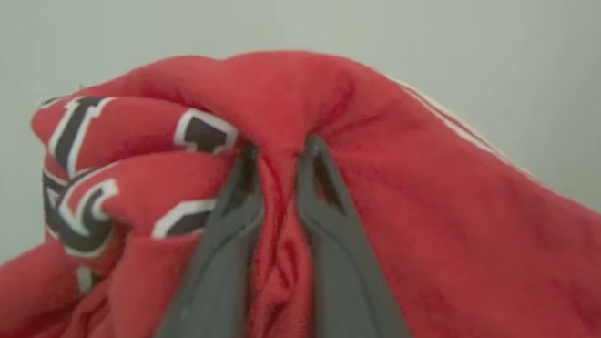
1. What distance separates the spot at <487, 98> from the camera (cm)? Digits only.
63.5
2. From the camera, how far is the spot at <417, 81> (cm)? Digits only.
57.4
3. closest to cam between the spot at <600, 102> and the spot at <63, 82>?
spot at <63, 82>
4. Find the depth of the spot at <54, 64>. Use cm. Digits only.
39.3
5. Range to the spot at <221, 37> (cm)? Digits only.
45.2
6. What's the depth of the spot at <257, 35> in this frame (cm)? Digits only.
46.7
